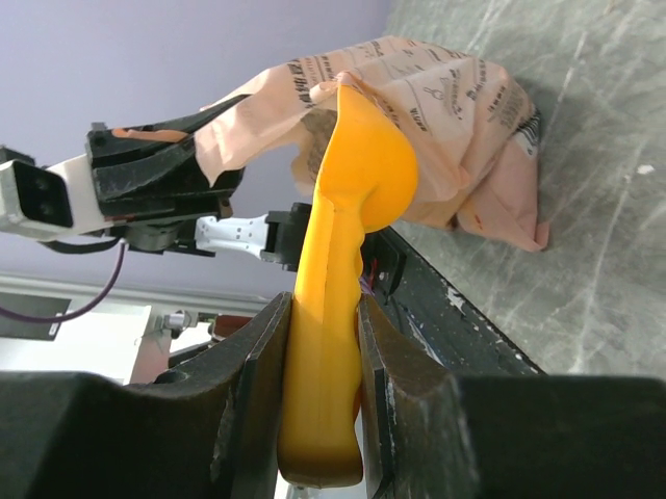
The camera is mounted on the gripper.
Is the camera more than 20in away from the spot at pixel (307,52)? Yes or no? yes
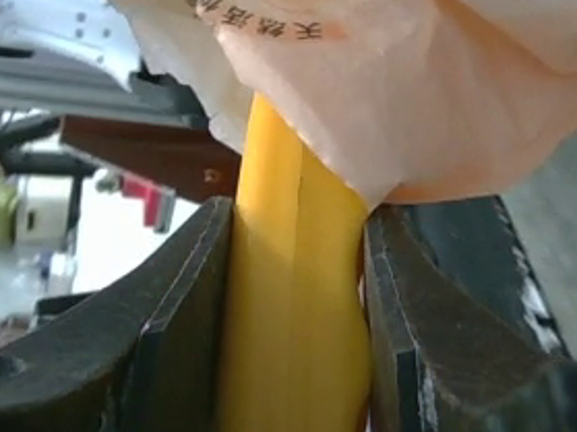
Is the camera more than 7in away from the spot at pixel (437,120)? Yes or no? no
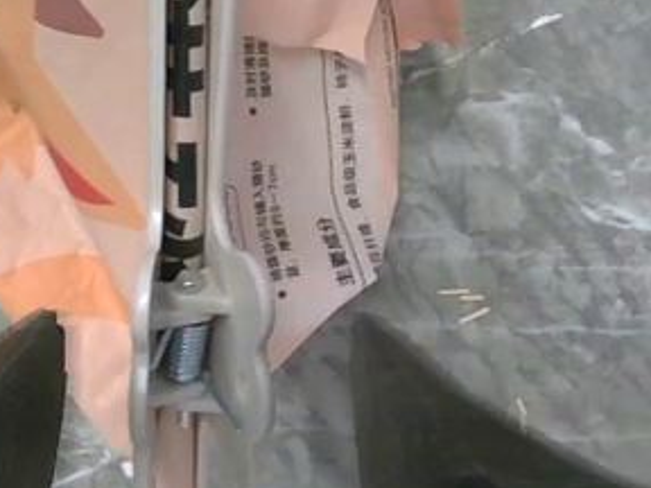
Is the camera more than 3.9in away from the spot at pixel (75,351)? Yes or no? yes
